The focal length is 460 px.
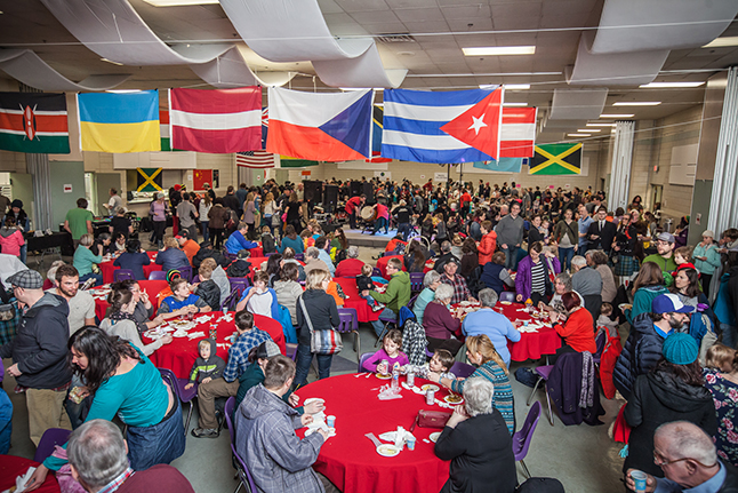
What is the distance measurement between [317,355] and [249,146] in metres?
3.88

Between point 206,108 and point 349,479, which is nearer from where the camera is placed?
point 349,479

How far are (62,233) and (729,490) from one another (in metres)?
13.3

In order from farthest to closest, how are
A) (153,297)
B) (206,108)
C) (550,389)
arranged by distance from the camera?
(206,108)
(153,297)
(550,389)

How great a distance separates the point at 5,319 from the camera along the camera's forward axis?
473 cm

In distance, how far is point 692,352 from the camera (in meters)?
3.29

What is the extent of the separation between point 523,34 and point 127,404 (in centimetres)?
757

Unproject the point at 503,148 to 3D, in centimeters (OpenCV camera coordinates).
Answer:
(271, -199, 929)

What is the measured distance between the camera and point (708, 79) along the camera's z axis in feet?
32.4

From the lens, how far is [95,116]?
759 centimetres

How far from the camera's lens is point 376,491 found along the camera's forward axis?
9.36 feet

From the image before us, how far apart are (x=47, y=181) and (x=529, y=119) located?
12.5 meters

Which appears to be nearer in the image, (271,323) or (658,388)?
(658,388)

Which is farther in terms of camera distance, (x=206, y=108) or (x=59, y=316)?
(x=206, y=108)

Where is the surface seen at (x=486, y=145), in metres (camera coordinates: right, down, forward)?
(1.59, -1.37, 6.26)

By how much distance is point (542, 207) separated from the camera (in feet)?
66.8

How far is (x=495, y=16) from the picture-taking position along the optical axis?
21.8ft

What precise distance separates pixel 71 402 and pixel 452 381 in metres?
3.10

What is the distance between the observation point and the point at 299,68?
1034 centimetres

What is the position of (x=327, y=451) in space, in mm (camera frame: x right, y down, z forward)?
(-267, 1312, 2949)

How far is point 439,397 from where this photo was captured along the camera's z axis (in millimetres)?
3738

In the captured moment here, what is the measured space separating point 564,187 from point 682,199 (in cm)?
1422

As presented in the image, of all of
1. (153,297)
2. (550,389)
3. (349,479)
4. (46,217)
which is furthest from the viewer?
(46,217)
